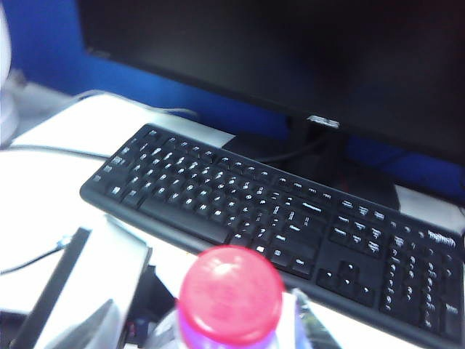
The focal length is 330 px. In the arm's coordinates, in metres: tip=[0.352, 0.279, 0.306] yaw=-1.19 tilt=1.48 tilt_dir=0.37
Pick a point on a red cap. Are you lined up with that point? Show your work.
Red cap: at (230, 294)
Going straight down, the gripper lands at: (205, 301)
Gap right in the image ~ 0.006 m
Gap up in the image ~ -0.003 m
Image right, in the arm's axes = (cos(yaw), sin(yaw)) = (cos(-1.19), sin(-1.19)) = (0.372, -0.928)
Image up, in the arm's axes = (-sin(yaw), cos(yaw)) = (0.928, 0.372)
Move = gap right * image right + gap up * image up = 0.006 * (0.372, -0.928) + (-0.003) * (0.928, 0.372) = (-0.001, -0.007) m
New position = tip + move = (0.352, 0.279) + (-0.001, -0.007) = (0.351, 0.272) m
Length of the move = sqrt((-0.001)**2 + (-0.007)**2) = 0.007 m
Lined up (within 0.02 m)? 0.007 < 0.02, so yes
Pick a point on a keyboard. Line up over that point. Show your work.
Keyboard: at (290, 218)
Going straight down, the gripper lands at: (205, 301)
Gap right in the image ~ 0.087 m
Gap up in the image ~ 0.229 m
Image right, in the arm's axes = (cos(yaw), sin(yaw)) = (cos(-1.19), sin(-1.19)) = (0.372, -0.928)
Image up, in the arm's axes = (-sin(yaw), cos(yaw)) = (0.928, 0.372)
Move = gap right * image right + gap up * image up = 0.087 * (0.372, -0.928) + 0.229 * (0.928, 0.372) = (0.245, 0.004) m
New position = tip + move = (0.352, 0.279) + (0.245, 0.004) = (0.597, 0.283) m
Length of the move = sqrt(0.245**2 + 0.004**2) = 0.245 m
Lined up to begin with (within 0.02 m)? 0.245 >= 0.02, so no
